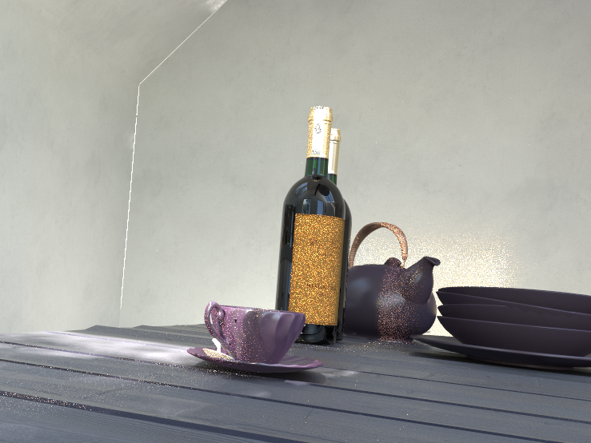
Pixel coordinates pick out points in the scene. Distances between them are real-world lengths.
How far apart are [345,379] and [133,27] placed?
4449mm

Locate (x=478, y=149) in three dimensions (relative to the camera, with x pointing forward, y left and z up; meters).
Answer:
(4.68, -1.13, 0.45)

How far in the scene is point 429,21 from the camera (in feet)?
15.9

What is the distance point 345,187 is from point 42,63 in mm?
2108

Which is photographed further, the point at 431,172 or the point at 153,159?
the point at 153,159

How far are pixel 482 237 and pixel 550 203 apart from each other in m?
0.43

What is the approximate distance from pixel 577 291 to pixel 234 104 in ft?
8.23

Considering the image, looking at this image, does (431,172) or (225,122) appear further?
(225,122)

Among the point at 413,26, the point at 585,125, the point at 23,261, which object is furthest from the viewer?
the point at 413,26

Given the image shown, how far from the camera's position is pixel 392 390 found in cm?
59

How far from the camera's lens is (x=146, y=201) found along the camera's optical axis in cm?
514

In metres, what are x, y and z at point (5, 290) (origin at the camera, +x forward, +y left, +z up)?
(3.69, 1.61, -0.38)

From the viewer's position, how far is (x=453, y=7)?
4.83 meters

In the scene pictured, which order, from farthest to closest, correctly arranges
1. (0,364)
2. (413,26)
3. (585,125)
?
1. (413,26)
2. (585,125)
3. (0,364)

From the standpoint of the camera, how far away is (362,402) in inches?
18.8

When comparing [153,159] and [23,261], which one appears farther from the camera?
[153,159]

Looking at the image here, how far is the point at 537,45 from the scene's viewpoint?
4.69 m

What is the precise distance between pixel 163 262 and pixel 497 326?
4279mm

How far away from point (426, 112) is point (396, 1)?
0.79m

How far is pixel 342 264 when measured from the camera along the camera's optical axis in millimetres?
1138

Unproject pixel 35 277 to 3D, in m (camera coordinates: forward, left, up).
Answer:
(3.98, 1.54, -0.33)

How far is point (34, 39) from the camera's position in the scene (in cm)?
391

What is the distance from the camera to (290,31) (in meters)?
5.05
